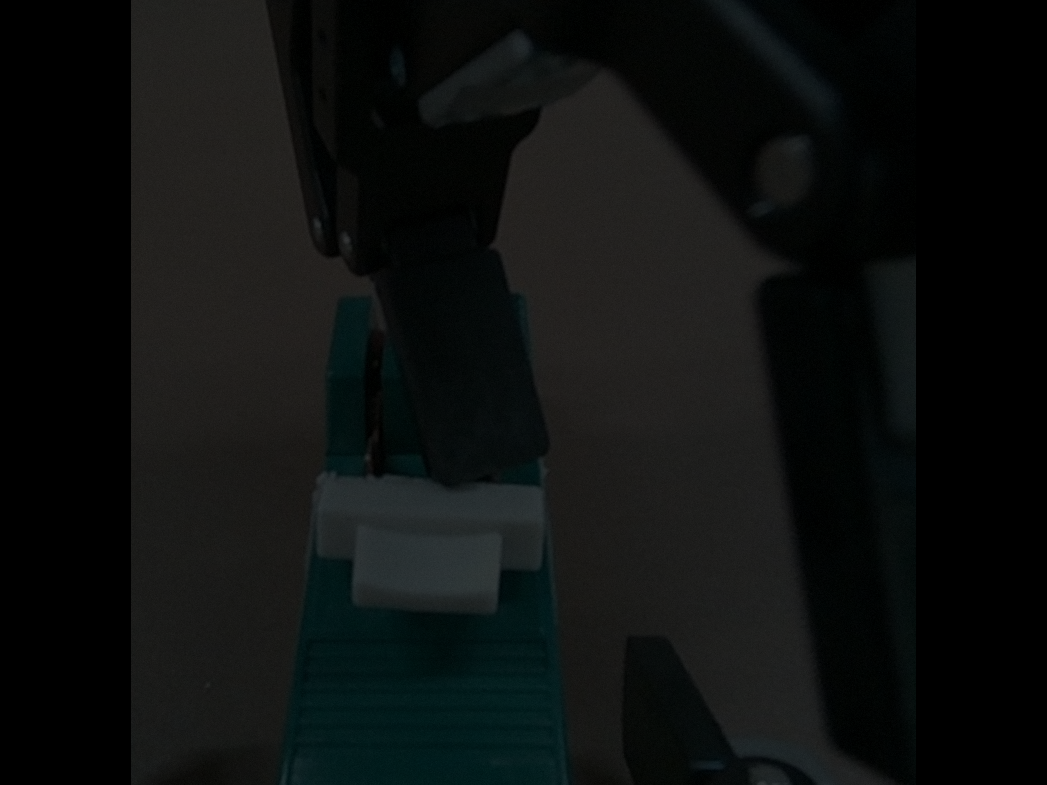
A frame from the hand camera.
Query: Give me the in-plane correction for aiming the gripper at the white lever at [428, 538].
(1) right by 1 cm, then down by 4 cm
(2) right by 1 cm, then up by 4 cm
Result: 2
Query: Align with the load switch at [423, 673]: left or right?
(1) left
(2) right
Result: 2
